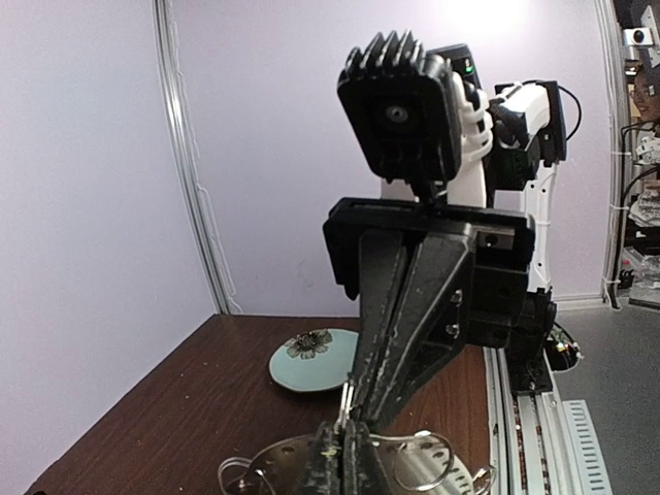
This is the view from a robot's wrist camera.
Give me the depth of the surface at (330, 96). No need to be exact. Answer: Close to 69 cm.
How much distance lies between the surface at (62, 219) and the surface at (343, 133), point to point? No need to be exact. Answer: Looks like 61 cm.
In this picture, how far from the camera is the surface at (85, 120)? No need to be exact. Answer: About 55 cm from the camera.
Which has more distance from the camera: the surface at (94, 39) or the surface at (211, 467)? Answer: The surface at (94, 39) is further away.
